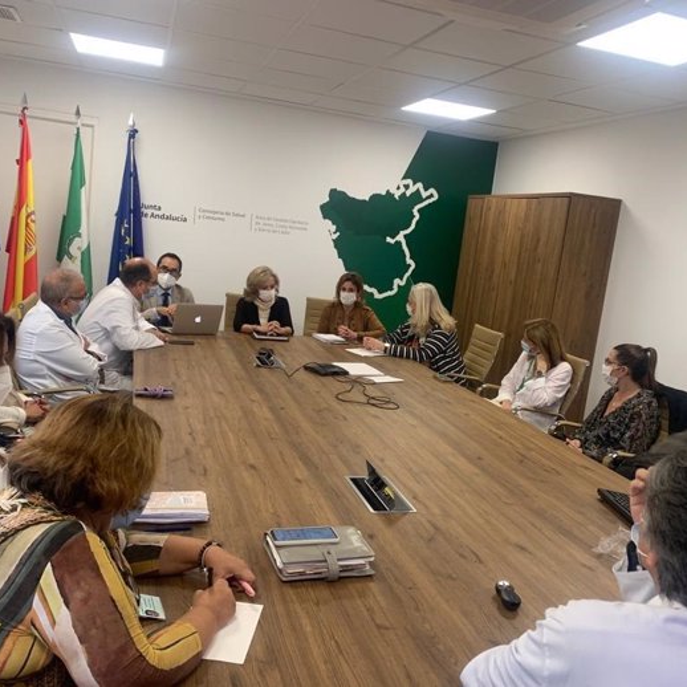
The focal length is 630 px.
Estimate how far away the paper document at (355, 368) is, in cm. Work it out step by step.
Edges: (332, 363), (384, 374)
Physical size: about 33.6 cm
Apparent size = sqrt((384 - 332)^2 + (374 - 363)^2) = 53 px
Distance from the camera = focal length * physical size / apparent size = 630 * 33.6 / 53 = 399.4 cm
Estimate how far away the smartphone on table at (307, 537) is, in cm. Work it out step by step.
Edges: (269, 537), (338, 534)
Physical size: about 18.0 cm
Apparent size = sqrt((338 - 269)^2 + (537 - 534)^2) = 69 px
Distance from the camera = focal length * physical size / apparent size = 630 * 18.0 / 69 = 164.3 cm
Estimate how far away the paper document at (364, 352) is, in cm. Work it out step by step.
Edges: (345, 350), (384, 355)
Physical size: about 28.9 cm
Apparent size = sqrt((384 - 345)^2 + (355 - 350)^2) = 39 px
Distance from the camera = focal length * physical size / apparent size = 630 * 28.9 / 39 = 466.8 cm
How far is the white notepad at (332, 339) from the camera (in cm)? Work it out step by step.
Edges: (312, 337), (347, 341)
Physical size: about 28.3 cm
Apparent size = sqrt((347 - 312)^2 + (341 - 337)^2) = 35 px
Distance from the camera = focal length * physical size / apparent size = 630 * 28.3 / 35 = 509.4 cm
